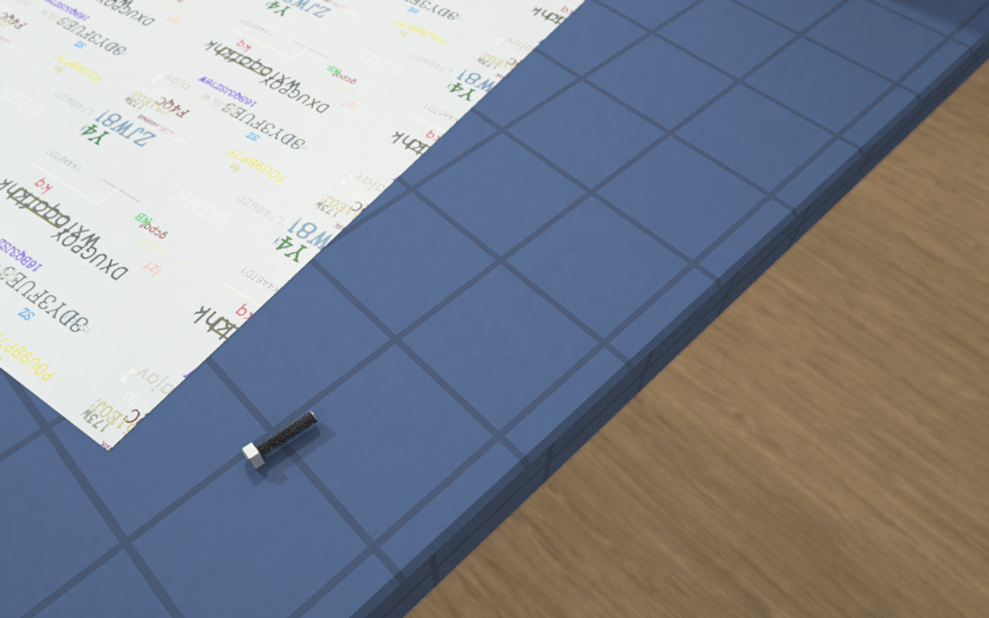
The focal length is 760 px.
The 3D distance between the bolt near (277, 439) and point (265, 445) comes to 3 millimetres.
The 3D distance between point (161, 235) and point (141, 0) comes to 137 millimetres.
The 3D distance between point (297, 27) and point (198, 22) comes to 41 millimetres.
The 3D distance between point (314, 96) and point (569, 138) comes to 97 millimetres.
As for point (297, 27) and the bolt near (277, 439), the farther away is point (297, 27).
